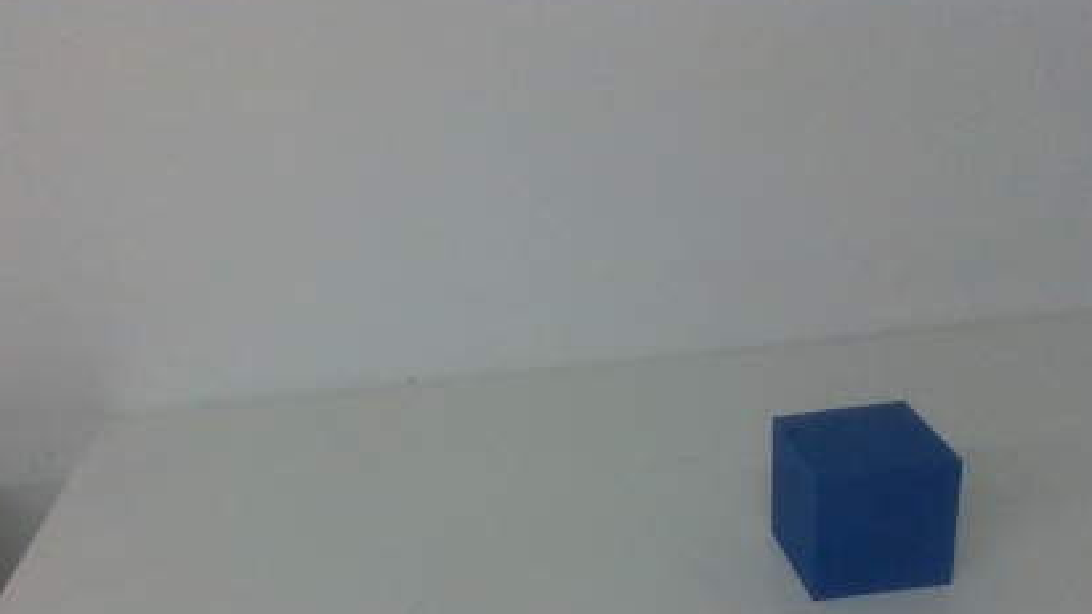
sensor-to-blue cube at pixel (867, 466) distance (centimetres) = 41.8
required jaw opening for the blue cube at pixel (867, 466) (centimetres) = 6.9
